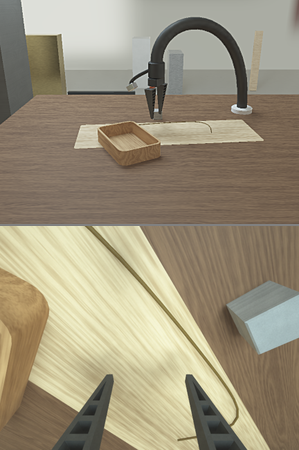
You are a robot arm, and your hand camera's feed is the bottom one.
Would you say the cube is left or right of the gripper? Right.
